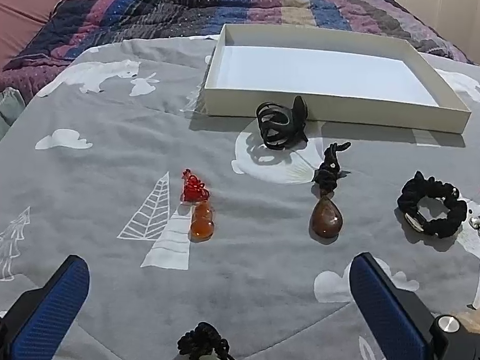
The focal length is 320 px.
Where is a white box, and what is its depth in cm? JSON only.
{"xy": [350, 77], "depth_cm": 42.0}
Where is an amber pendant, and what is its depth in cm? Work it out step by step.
Pixel: (326, 218)
Edges: (312, 210), (342, 227)
Size in pixels = √((342 - 312)² + (227 - 210)²) = 34 px
Real size ≈ 2.7 cm
Distance = focal length · real size / size in pixels = 320 · 2.7 / 34 = 25.4 cm
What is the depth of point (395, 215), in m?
0.238
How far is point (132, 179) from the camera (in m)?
0.285
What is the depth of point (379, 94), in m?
0.386
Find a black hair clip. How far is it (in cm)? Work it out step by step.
Pixel: (281, 123)
Edges: (280, 105), (289, 148)
Size in pixels = √((289 - 280)² + (148 - 105)²) = 44 px
Real size ≈ 4.3 cm
Distance = focal length · real size / size in pixels = 320 · 4.3 / 44 = 31.3 cm
